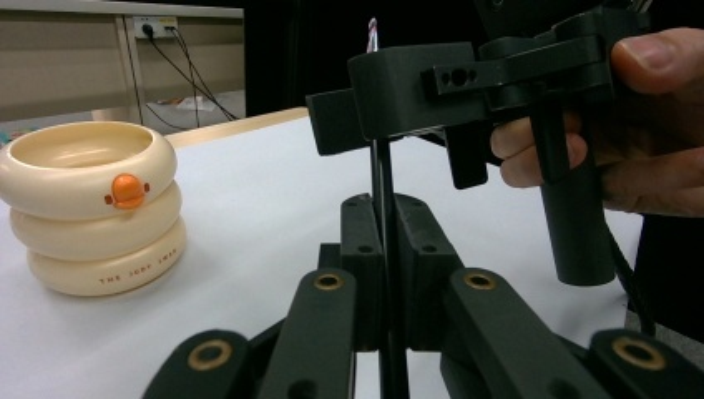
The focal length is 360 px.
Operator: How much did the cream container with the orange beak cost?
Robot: I can't tell its price from a photo.
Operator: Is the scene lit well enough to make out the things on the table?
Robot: Yes, the table is lit well enough to see things clearly, though the dark areas behind it show little detail.
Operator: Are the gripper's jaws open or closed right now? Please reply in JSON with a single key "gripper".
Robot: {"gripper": "closed"}
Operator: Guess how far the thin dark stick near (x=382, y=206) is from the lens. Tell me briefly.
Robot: Around 9 centimetres.
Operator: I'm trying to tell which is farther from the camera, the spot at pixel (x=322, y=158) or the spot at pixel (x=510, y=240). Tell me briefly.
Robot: Looks like the spot at pixel (x=322, y=158).
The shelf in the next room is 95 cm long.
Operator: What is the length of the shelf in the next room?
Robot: 95 cm
